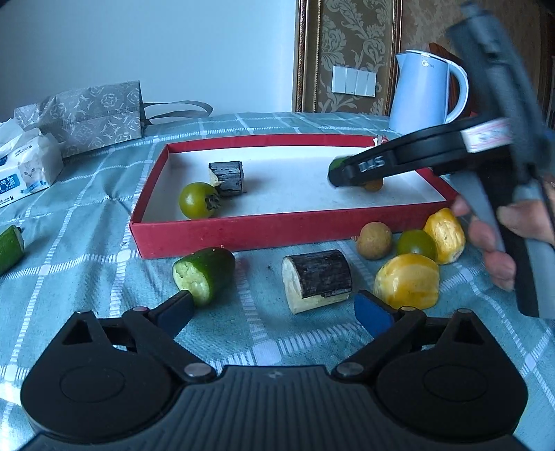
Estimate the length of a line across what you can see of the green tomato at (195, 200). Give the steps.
Actual span ≈ 3.4 cm
Edge pixels: (179, 202), (219, 198)
Apparent span = sqrt((219 - 179)^2 + (202 - 198)^2) = 40 px
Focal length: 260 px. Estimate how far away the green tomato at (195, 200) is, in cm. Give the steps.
Depth = focal length * actual span / apparent span = 260 * 3.4 / 40 = 22.1 cm
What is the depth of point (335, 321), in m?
0.149
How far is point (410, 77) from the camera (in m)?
0.491
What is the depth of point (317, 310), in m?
0.157
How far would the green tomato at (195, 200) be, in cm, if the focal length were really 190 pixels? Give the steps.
Depth = focal length * actual span / apparent span = 190 * 3.4 / 40 = 16.1 cm
